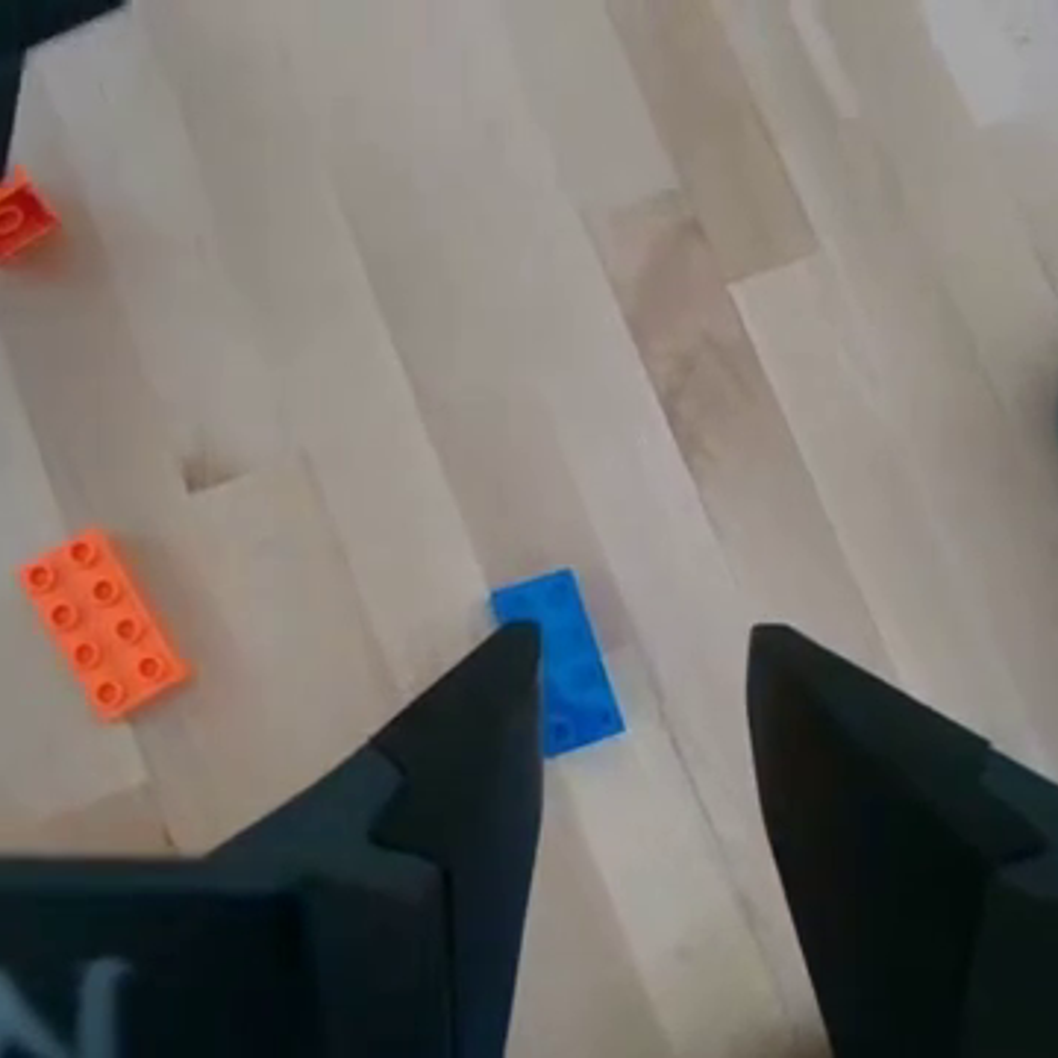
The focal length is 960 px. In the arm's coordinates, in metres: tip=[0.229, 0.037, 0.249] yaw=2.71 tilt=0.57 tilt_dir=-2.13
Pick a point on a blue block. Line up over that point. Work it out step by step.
Blue block: at (577, 662)
Going straight down, the gripper lands at: (518, 715)
Gap right in the image ≈ 0.021 m
Gap up in the image ≈ 0.019 m
Image right, in the arm's axes = (cos(yaw), sin(yaw)) = (cos(2.71), sin(2.71)) = (-0.908, 0.418)
Image up, in the arm's axes = (-sin(yaw), cos(yaw)) = (-0.418, -0.908)
Move = gap right × image right + gap up × image up = 0.021 × (-0.908, 0.418) + 0.019 × (-0.418, -0.908) = (-0.027, -0.008) m
Target = tip + move = (0.229, 0.037) + (-0.027, -0.008) = (0.202, 0.029) m
Distance to move = √((-0.027)² + (-0.008)²) = 0.028 m
Already lined up (within 0.02 m)? 0.028 ≥ 0.02, so no
